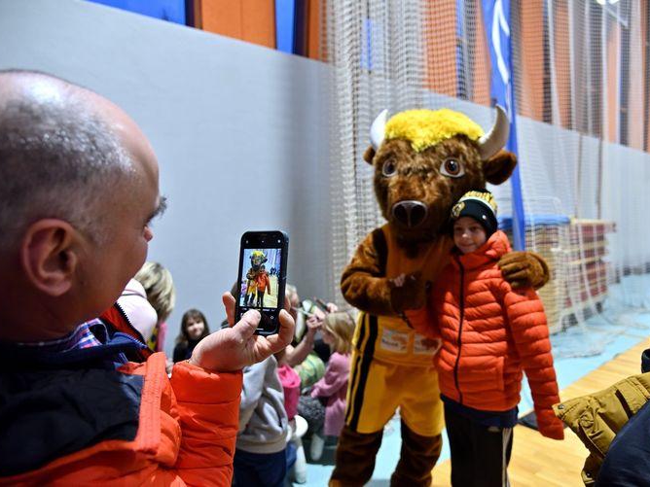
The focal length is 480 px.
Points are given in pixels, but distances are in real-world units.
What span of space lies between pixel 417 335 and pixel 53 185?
129 cm

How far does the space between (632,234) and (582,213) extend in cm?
103

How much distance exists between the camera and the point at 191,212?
2.19 m

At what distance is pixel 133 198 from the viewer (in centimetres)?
49

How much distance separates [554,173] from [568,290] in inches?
32.1

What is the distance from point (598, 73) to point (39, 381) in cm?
395

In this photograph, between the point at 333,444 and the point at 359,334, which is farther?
the point at 333,444

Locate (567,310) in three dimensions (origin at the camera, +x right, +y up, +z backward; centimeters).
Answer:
(170, -47, -334)

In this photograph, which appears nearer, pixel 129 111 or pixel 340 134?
pixel 129 111

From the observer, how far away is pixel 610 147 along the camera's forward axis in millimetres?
3786

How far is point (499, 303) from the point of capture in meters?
1.34

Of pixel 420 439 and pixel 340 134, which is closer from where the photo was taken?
pixel 420 439

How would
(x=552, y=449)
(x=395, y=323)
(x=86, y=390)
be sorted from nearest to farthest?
(x=86, y=390)
(x=395, y=323)
(x=552, y=449)

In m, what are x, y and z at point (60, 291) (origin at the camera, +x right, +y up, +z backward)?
(-0.24, -0.04, -0.45)

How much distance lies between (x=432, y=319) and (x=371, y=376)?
30 centimetres

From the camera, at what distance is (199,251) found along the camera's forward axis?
223cm

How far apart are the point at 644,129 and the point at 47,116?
4.82 meters

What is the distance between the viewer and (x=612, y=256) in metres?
3.95

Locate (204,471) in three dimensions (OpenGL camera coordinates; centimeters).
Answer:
(-14, -27, -58)

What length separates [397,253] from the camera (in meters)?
1.54

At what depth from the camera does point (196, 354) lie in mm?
638

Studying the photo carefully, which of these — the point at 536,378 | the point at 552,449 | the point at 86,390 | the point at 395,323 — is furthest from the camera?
the point at 552,449

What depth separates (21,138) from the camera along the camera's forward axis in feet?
1.36
